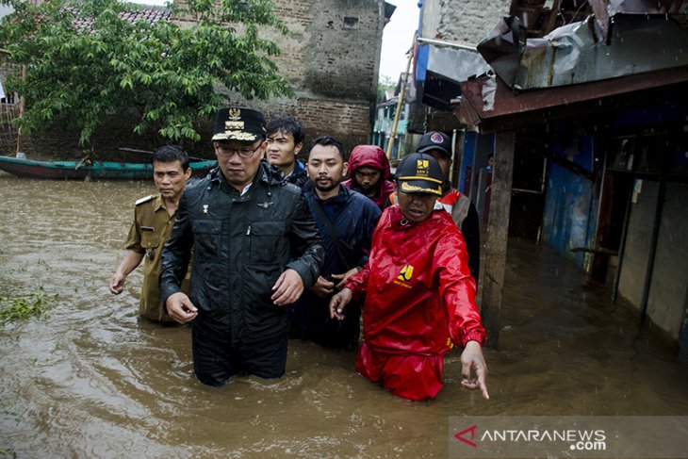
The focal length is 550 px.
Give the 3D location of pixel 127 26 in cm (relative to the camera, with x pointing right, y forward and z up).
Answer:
(-605, 1529, 566)

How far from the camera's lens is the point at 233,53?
50.8ft

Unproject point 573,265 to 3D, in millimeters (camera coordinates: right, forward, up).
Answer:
(3754, 8945, -586)

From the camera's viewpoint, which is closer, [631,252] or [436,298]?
[436,298]

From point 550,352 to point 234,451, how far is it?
327cm

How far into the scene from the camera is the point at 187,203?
130 inches

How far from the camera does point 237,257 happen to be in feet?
10.6

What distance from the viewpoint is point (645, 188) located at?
6457 mm

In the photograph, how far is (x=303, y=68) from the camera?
18.8 metres

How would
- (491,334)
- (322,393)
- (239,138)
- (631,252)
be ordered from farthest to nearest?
1. (631,252)
2. (491,334)
3. (322,393)
4. (239,138)

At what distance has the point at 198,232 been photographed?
3258 mm

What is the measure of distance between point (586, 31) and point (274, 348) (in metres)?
3.05

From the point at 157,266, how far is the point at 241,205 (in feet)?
6.37

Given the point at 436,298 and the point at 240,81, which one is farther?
the point at 240,81

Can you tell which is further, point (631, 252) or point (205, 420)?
point (631, 252)

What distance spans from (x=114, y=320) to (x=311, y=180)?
2.46 m

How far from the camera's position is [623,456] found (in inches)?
126

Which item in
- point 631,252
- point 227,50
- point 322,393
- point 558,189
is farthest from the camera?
point 227,50

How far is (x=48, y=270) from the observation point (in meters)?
6.84

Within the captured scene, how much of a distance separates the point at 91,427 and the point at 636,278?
592cm

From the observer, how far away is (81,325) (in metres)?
5.04

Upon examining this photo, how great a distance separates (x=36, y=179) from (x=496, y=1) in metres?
12.7

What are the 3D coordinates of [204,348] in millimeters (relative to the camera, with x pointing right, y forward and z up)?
(-878, 3432, -745)
